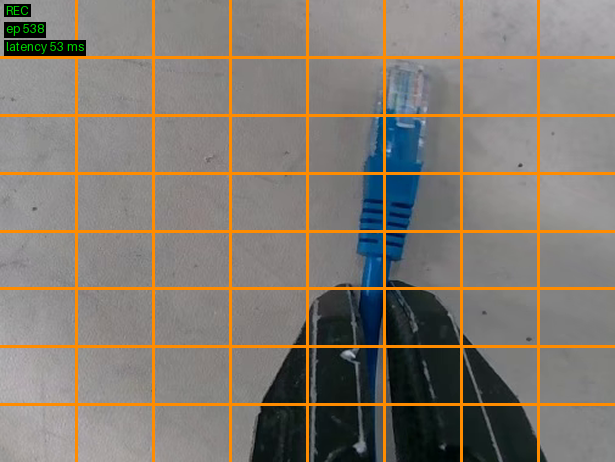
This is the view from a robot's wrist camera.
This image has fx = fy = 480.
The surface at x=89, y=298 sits 11 centimetres from the camera.
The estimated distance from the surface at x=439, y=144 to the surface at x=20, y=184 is 9 centimetres.
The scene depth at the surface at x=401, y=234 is 9 centimetres.
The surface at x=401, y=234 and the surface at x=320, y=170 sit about 2 centimetres from each other.
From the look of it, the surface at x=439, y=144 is 10 centimetres from the camera.
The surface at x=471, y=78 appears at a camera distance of 10 centimetres.
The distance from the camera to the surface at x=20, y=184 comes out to 11 centimetres.
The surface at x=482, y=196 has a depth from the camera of 10 centimetres.
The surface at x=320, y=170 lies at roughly 10 centimetres from the camera.
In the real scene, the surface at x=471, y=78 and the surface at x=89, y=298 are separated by 10 centimetres, point to point.
